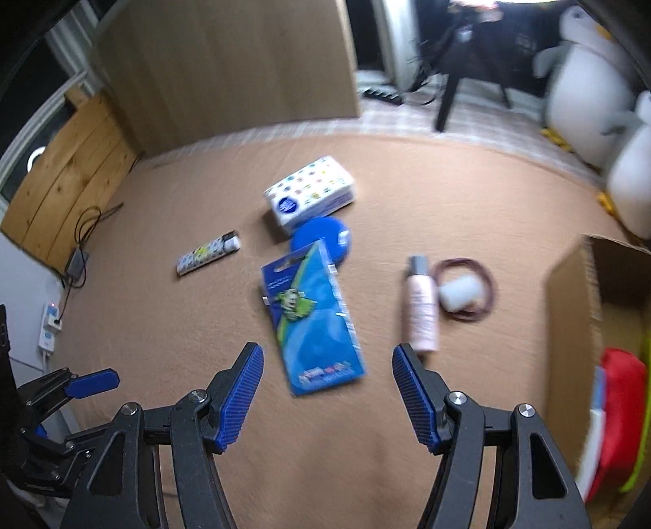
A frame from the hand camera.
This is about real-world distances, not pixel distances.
Operator: how far away is pixel (478, 280) from pixel (160, 130)
Robot: Approximately 61.0 centimeters.
Operator: What's the range from the camera to the brown cloth at (163, 228)?
Robot: Approximately 29.2 centimeters.
Operator: Could you tell me how far apart the brown cloth at (163, 228) and pixel (358, 464) really are?
Robot: Approximately 35.4 centimeters.
